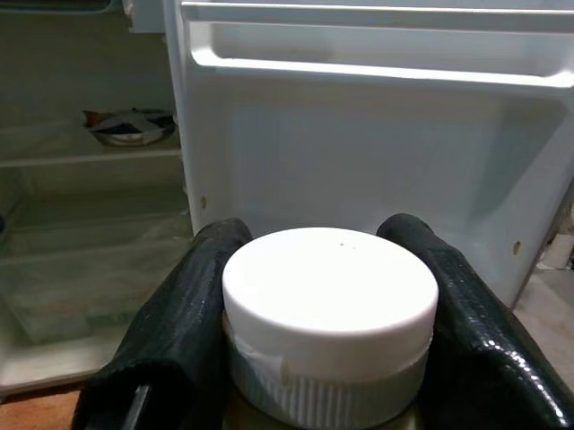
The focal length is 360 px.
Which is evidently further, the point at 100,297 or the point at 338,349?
the point at 100,297

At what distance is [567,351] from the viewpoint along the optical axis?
99.9 cm

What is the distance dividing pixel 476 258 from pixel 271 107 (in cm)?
28.2

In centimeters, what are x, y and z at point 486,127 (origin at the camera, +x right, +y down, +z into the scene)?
(19.0, -7.9, 34.1)

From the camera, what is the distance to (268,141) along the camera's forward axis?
415 millimetres

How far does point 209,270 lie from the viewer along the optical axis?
2.73 inches

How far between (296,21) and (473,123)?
0.190 meters

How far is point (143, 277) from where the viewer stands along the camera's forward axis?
714 millimetres

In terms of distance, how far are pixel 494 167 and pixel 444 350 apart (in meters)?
0.359

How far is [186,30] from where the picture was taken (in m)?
0.323

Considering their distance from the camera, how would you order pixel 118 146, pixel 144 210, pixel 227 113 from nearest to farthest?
pixel 227 113
pixel 118 146
pixel 144 210

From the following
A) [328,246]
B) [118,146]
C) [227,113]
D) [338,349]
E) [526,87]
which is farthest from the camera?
[118,146]

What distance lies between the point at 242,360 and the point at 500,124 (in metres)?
0.354

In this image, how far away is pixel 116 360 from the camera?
5.5 centimetres

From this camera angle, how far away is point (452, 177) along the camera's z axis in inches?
15.21

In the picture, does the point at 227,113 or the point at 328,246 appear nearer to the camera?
the point at 328,246

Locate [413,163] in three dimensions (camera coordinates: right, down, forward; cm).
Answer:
(13.7, -5.1, 38.8)

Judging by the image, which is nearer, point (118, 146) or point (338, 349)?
point (338, 349)

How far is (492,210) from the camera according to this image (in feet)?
1.242

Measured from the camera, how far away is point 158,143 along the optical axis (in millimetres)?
587

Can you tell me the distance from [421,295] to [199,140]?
351 mm

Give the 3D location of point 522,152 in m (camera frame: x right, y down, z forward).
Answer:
(0.217, -0.053, 0.330)
